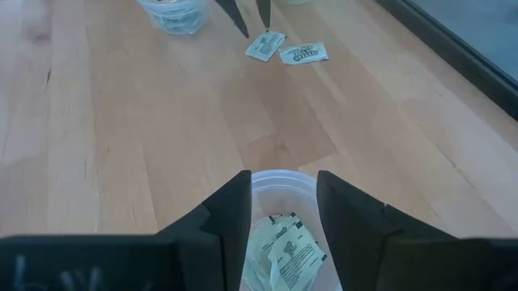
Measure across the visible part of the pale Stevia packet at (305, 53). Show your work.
Actual size ≈ 5.9 cm
Edges: (281, 57), (324, 50)
Size in pixels = sqrt((324 - 281)^2 + (57 - 50)^2) = 44 px
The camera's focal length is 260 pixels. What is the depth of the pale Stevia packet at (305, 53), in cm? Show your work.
Distance = focal length * actual size / size in pixels = 260 * 5.9 / 44 = 34.9 cm
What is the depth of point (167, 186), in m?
0.252
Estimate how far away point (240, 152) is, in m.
0.270
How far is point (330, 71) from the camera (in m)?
0.327
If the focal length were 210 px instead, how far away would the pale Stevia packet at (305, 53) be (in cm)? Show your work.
Distance = focal length * actual size / size in pixels = 210 * 5.9 / 44 = 28.2 cm
